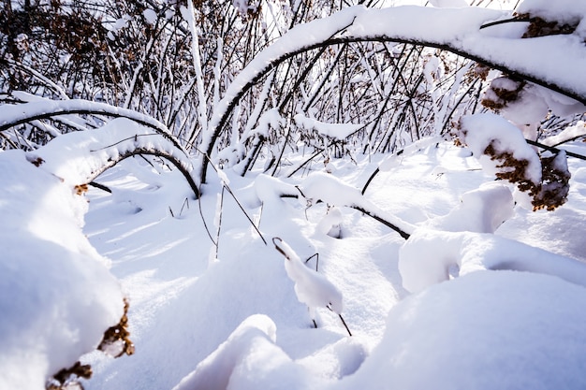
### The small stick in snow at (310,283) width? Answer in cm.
Around 6.4 cm, I'd say.

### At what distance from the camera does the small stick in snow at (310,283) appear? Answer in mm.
678 mm or so.

